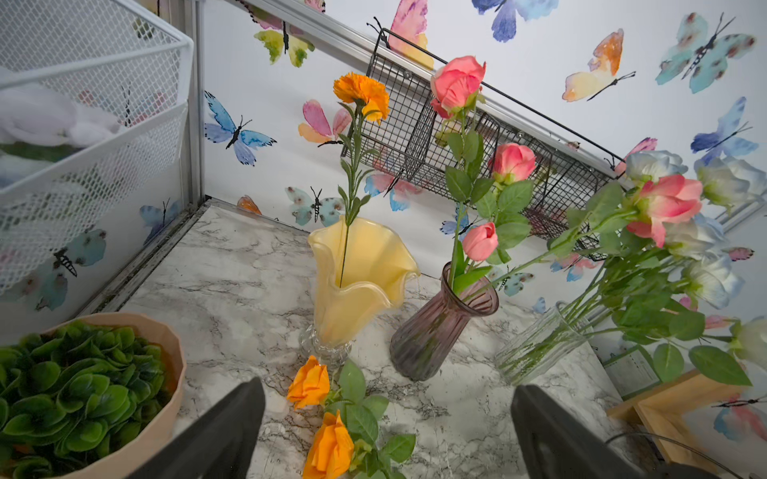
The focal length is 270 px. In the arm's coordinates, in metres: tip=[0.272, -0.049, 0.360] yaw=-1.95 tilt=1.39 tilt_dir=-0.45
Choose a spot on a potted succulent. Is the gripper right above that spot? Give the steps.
Potted succulent: pixel (74, 398)
Going straight down, the gripper lands: below the image
Error right in the image ≈ -0.188 m
Error up in the image ≈ 0.058 m
Image right, in the arm's axes = (cos(yaw), sin(yaw)) = (cos(-1.95), sin(-1.95)) = (-0.370, -0.929)
Image up, in the arm's axes = (-sin(yaw), cos(yaw)) = (0.929, -0.370)
Move = error right × image right + error up × image up = -0.188 × (-0.370, -0.929) + 0.058 × (0.929, -0.370) = (0.123, 0.153) m
Goal = tip + move = (0.272, -0.049) + (0.123, 0.153) = (0.395, 0.104) m
Distance to move = √(0.123² + 0.153²) = 0.196 m
Lined up (within 0.02 m)? 0.196 ≥ 0.02, so no
